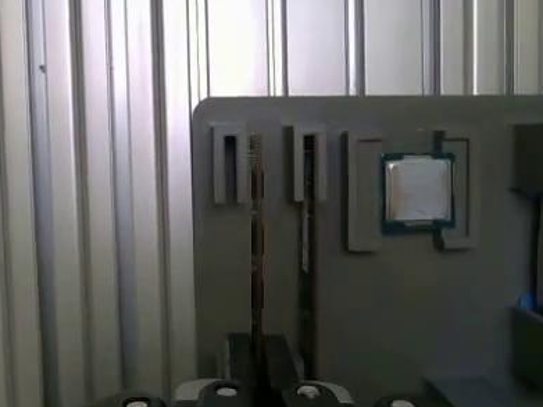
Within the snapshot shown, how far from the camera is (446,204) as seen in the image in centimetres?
26.9

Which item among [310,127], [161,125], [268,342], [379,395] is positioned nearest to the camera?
[268,342]

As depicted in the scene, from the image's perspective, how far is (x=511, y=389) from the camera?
297mm

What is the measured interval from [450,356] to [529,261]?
62mm

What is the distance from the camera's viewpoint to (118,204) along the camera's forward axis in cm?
26.7

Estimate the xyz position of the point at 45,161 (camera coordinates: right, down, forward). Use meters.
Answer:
(-0.112, -0.020, 0.260)

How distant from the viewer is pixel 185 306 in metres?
0.275

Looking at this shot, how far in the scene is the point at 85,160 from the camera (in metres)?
0.262

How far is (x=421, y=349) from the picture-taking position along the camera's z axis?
0.942ft

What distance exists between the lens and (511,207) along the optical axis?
286 mm

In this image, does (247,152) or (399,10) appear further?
(399,10)

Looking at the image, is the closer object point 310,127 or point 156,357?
point 310,127

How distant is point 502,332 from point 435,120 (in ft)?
0.373

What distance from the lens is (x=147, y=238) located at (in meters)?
0.269

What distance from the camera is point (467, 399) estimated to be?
0.272 meters

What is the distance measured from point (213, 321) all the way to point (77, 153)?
0.106 meters

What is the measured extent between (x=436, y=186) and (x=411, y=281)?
50mm

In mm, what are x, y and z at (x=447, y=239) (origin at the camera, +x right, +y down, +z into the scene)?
(84, 17, 273)

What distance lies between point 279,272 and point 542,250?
0.128 m

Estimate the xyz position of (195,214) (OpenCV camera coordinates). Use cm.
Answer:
(-3.8, 0.5, 26.6)

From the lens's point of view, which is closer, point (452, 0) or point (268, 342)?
point (268, 342)

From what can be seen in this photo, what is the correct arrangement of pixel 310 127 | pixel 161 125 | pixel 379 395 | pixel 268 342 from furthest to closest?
pixel 379 395
pixel 161 125
pixel 310 127
pixel 268 342
